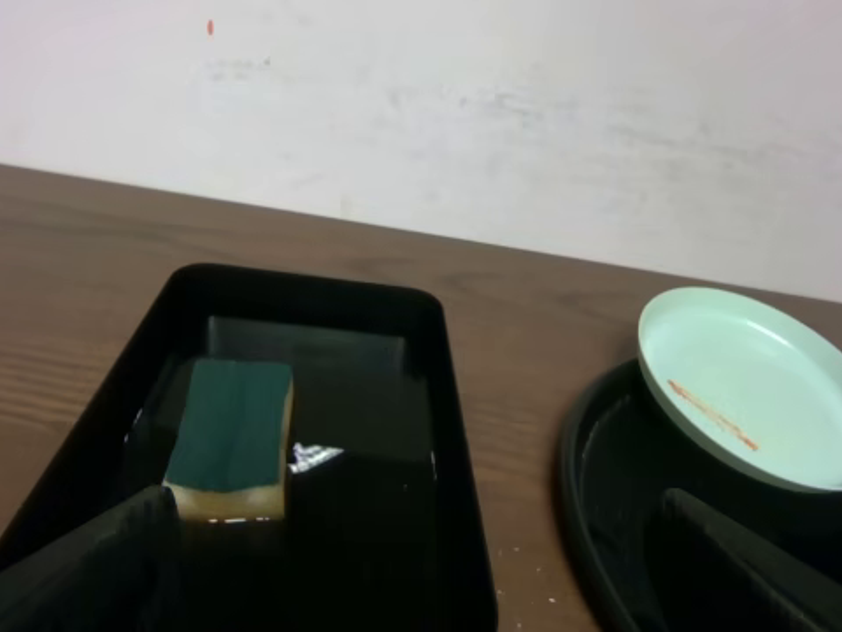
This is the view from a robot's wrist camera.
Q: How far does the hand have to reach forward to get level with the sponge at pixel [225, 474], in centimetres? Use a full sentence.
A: The forward offset of the sponge at pixel [225, 474] from the gripper's fingertips along the tool axis is 13.6 centimetres.
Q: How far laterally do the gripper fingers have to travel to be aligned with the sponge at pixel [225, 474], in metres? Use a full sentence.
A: The left/right gap between the gripper fingers and the sponge at pixel [225, 474] measures 0.089 metres left.
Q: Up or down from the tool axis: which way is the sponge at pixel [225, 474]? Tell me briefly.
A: Move down.
